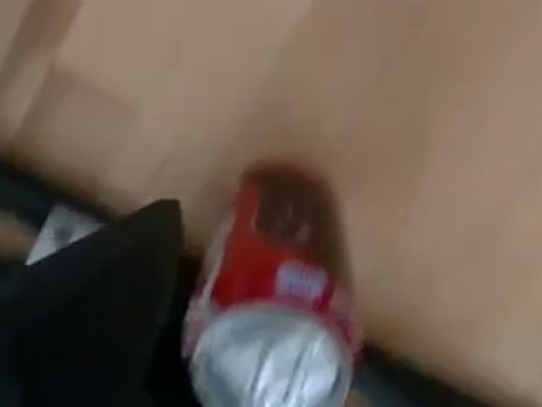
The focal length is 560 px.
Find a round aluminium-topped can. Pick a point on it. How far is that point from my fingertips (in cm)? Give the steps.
Where the fingertips would meet: at (375, 223), depth ~ 11.0 cm
Round aluminium-topped can: at (271, 321), depth ~ 17.7 cm
Ahead = object depth - fingertip depth = 17.7 - 11.0 = 6.7 cm
Right of the fingertips ~ -2.7 cm
Down from the fingertips ~ 4.3 cm
Distance = sqrt(ahead**2 + right**2 + down**2) = sqrt(6.7**2 + (-2.7)**2 + 4.3**2) = 8.4 cm
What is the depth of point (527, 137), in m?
0.29
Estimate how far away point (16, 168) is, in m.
0.28
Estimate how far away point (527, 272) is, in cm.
31.9
